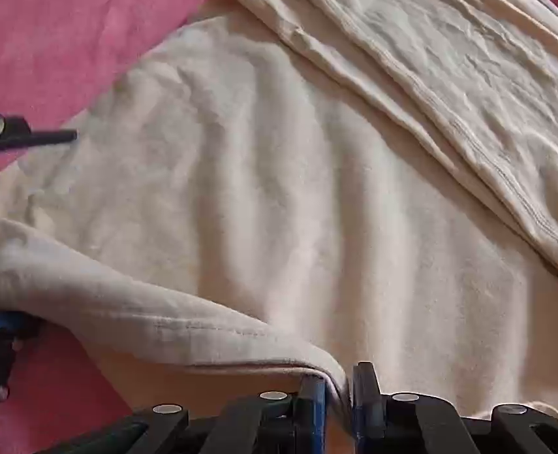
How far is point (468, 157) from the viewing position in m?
0.251

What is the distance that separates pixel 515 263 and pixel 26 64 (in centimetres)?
39.7

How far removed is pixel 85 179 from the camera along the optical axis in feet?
0.959

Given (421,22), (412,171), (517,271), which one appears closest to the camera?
(517,271)

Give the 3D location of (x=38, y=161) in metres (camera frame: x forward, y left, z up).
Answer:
(0.307, 0.166, 0.047)

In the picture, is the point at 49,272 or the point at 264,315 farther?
the point at 264,315

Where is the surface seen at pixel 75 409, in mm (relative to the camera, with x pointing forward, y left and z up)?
(237, 114, -96)

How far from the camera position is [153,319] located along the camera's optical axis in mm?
168

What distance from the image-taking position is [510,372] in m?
0.206

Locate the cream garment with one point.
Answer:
(304, 200)

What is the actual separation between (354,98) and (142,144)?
0.437 ft

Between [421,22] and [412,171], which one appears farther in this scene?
[421,22]

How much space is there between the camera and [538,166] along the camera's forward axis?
246 mm

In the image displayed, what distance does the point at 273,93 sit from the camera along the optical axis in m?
0.297

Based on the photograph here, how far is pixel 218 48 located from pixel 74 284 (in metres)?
0.208

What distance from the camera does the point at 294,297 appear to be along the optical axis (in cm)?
24.0

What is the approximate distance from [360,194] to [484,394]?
0.121m

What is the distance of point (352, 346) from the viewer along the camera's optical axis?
226mm
